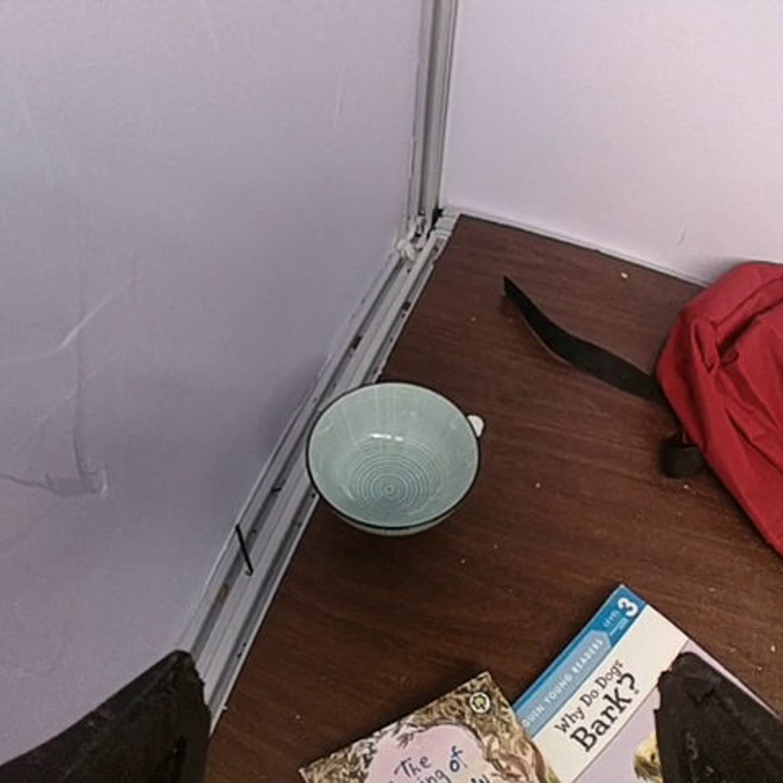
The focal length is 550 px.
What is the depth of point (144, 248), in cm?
22.9
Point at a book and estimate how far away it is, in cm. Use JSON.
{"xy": [465, 738], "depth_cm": 28.4}
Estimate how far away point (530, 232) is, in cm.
61.7
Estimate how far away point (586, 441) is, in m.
0.442
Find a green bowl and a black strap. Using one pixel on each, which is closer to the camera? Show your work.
Green bowl: pixel (392, 449), depth ≈ 39.0 cm
Black strap: pixel (588, 358), depth ≈ 48.9 cm
Compare the depths: 39.0 < 48.9
Answer: green bowl
